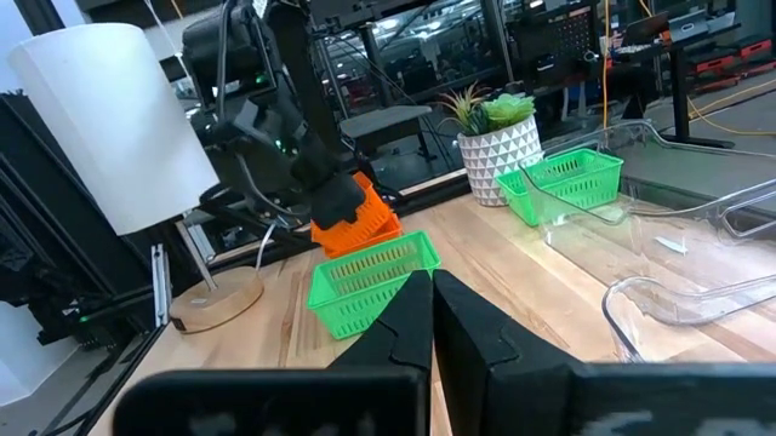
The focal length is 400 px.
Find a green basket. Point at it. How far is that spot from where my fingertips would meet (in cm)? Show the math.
Where the fingertips would meet: at (436, 286), depth ≈ 10.9 cm
Green basket: at (346, 308), depth ≈ 42.2 cm
Forward = object depth - fingertip depth = 42.2 - 10.9 = 31.3 cm
Right of the fingertips ≈ -6.6 cm
Down from the fingertips ≈ 7.7 cm
Straight-line distance = sqrt(forward^2 + right^2 + down^2) = sqrt(31.3^2 + (-6.6)^2 + 7.7^2) = 32.9 cm
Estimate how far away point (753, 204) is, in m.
0.41
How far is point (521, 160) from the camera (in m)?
0.63
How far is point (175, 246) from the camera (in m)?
0.71
